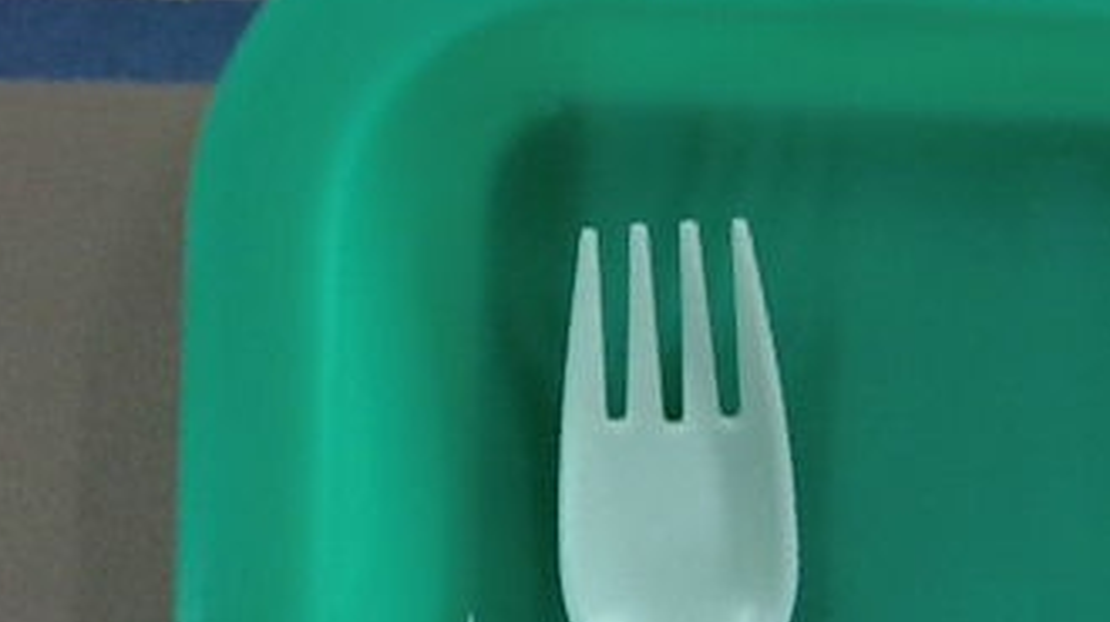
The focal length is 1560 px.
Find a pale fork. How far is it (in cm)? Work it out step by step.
Location: (671, 506)
Edges: (563, 581), (795, 581)
Span in pixels = 795 - 563 = 232 px
True span ≈ 2.3 cm
Depth = focal length · true span / span in pixels = 1560 · 2.3 / 232 = 15.5 cm
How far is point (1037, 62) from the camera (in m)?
0.16
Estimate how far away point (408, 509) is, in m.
0.16
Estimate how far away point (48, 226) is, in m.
0.17
